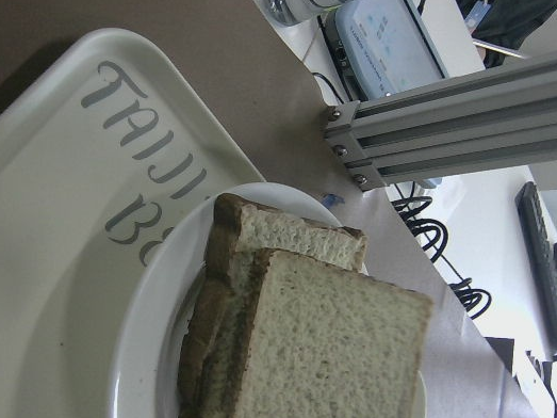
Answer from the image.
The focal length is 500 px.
point-to-point distance the spot at [173, 298]–the spot at [208, 141] (cm) = 8.8
greater camera distance (the spot at [511, 224], the spot at [51, 366]) = spot at [511, 224]
the spot at [382, 342] / the spot at [51, 366] distance (cm) = 14.8
